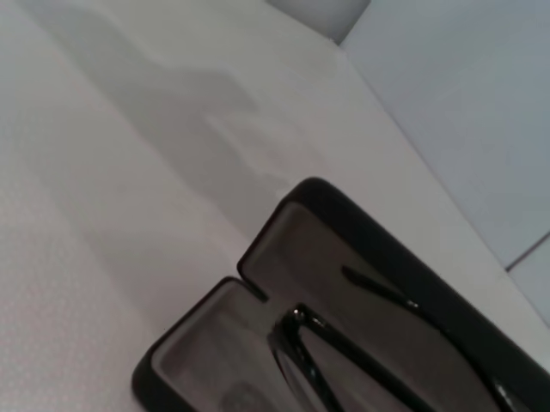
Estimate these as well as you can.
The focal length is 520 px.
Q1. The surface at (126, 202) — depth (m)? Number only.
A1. 0.223

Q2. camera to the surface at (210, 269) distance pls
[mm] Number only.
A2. 225

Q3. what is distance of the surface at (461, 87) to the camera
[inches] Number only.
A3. 19.9

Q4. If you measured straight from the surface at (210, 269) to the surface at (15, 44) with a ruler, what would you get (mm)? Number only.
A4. 147

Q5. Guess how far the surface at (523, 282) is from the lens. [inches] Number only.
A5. 17.2

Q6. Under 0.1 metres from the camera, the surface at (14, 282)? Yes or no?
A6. No.

